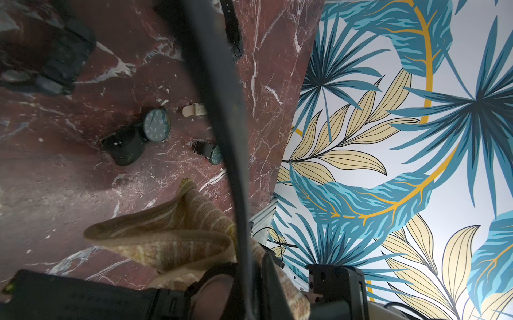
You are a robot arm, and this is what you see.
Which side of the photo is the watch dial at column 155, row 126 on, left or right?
Left
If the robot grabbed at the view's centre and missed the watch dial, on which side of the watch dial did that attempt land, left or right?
Right
